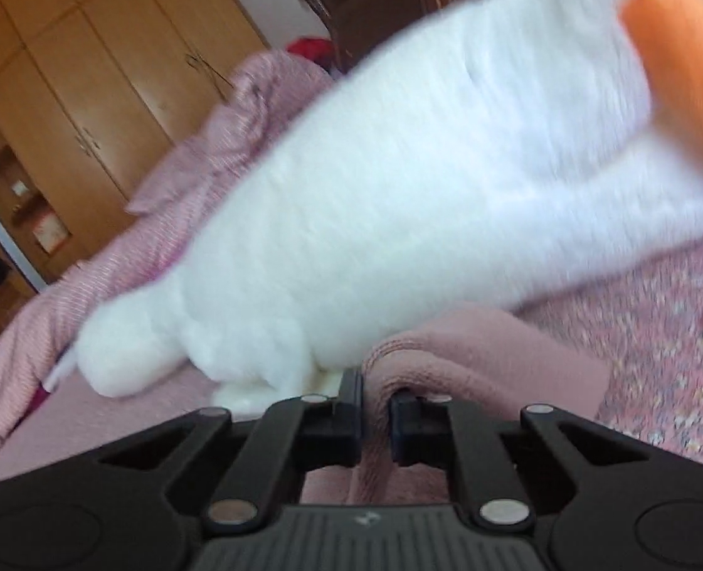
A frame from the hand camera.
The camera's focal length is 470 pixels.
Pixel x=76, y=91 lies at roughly 217.0 cm from the camera.
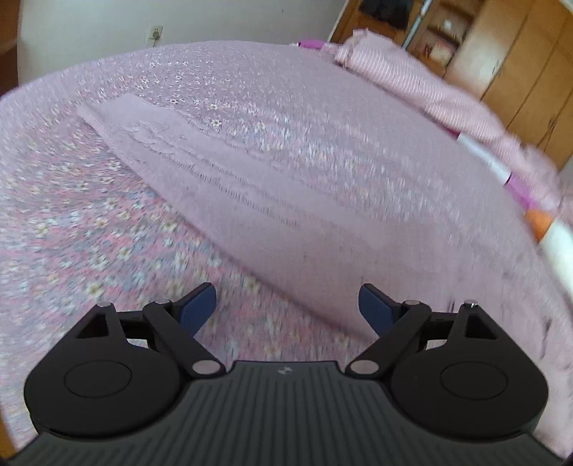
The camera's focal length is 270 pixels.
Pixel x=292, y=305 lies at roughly 16.5 cm from the camera.
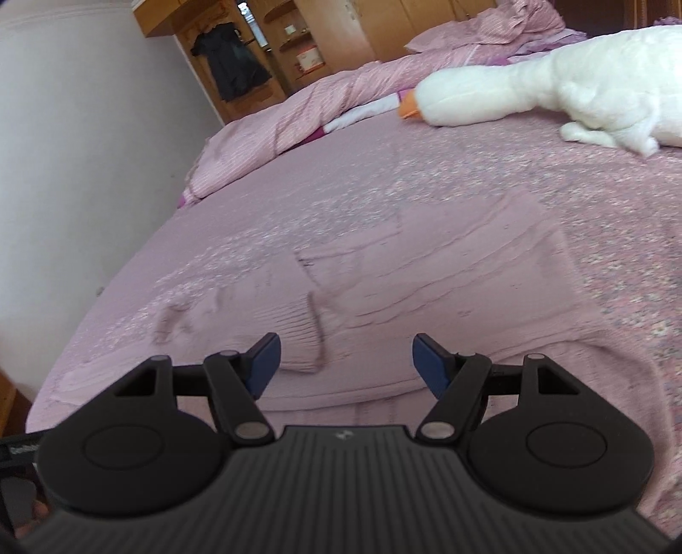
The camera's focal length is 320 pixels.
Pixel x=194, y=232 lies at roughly 73.7 cm from the camera.
